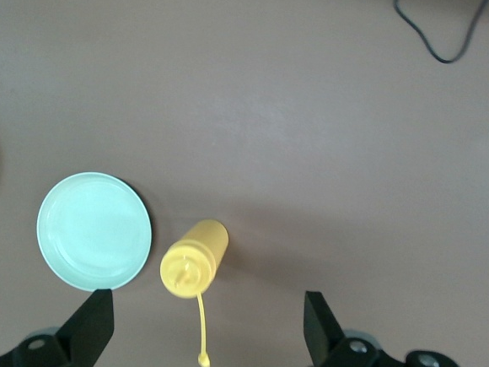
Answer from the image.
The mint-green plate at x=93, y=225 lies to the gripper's left.
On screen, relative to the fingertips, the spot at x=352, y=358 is lower.
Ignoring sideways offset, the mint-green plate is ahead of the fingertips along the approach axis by 15.2 inches.
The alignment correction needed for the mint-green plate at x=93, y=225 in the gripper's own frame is 8.8 inches to the left and 2.4 inches down.
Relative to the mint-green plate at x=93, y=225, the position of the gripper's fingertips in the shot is lower.
